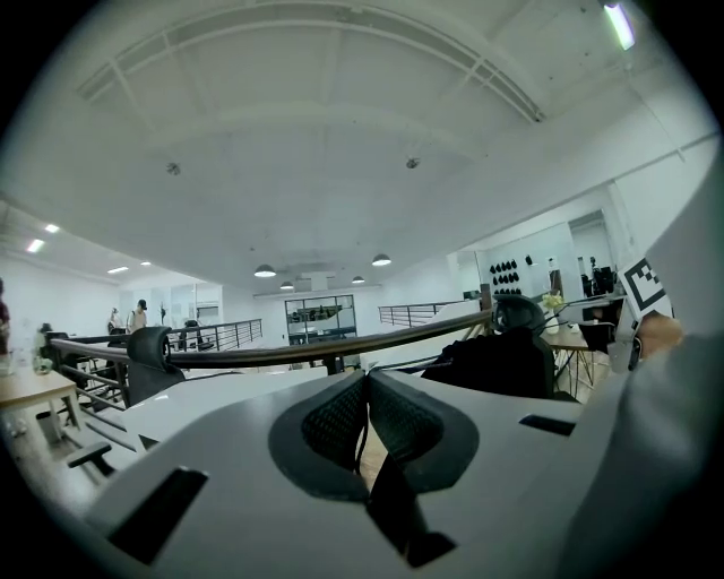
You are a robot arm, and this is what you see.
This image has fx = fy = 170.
Operator: Does pixel (378, 234) or pixel (304, 313) sit farther from the camera?
Robot: Pixel (304, 313) is further.
Operator: How far does pixel (335, 141) lie from the point of view of this shot? No need to be exact.
Robot: The camera is 2.0 metres from pixel (335, 141).
Operator: Camera-to-pixel (307, 150) range? No need to be exact.
Robot: Estimated at 2.1 metres.
Operator: Estimate the depth separation of pixel (320, 286) relative to pixel (407, 149). No need to be exact.
Robot: I'd say 3.9 metres.
Operator: Kindly provide the distance between pixel (330, 304) and pixel (378, 234). No need to be exact.
Robot: They're about 4.1 metres apart.
Operator: What's the distance to pixel (330, 304) from the camera position? No need to be exact.
Robot: The depth is 7.6 metres.
